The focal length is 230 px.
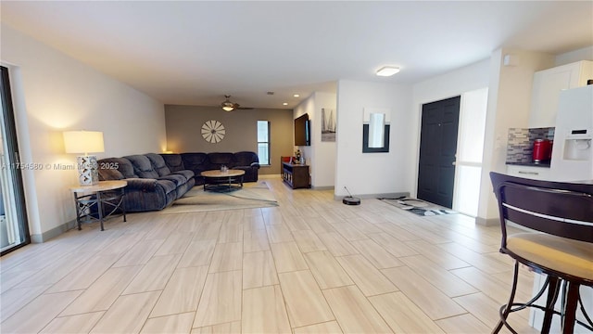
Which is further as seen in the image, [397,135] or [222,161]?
[222,161]

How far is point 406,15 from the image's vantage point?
227 cm

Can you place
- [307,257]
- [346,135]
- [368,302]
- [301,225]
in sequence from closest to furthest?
[368,302], [307,257], [301,225], [346,135]

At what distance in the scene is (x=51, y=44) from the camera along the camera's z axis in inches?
113

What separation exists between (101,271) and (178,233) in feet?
3.10

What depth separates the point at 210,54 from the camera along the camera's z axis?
10.7 ft

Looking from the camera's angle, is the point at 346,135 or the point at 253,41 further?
the point at 346,135

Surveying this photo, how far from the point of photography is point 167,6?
6.93 ft

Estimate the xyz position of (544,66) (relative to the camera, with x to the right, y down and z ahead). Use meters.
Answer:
(3.47, -1.41, 3.25)

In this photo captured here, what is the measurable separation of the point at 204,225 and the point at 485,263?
338 cm

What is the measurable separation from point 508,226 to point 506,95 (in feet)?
6.26

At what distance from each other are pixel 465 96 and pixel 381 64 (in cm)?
152

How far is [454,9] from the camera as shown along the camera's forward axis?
2.18 metres

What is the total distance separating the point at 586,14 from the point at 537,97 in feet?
3.82

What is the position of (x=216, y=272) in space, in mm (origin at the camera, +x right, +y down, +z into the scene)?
(-738, 969, 2133)

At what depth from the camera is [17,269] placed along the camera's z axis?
2182 mm

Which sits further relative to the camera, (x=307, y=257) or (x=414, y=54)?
(x=414, y=54)

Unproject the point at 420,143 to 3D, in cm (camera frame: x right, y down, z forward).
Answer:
(262, -50, 491)

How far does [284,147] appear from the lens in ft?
27.3

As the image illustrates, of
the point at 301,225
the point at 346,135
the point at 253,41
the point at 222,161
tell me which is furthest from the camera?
the point at 222,161

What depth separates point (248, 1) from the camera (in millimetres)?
2049

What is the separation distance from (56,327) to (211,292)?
0.94 metres

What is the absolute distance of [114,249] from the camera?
8.59 ft
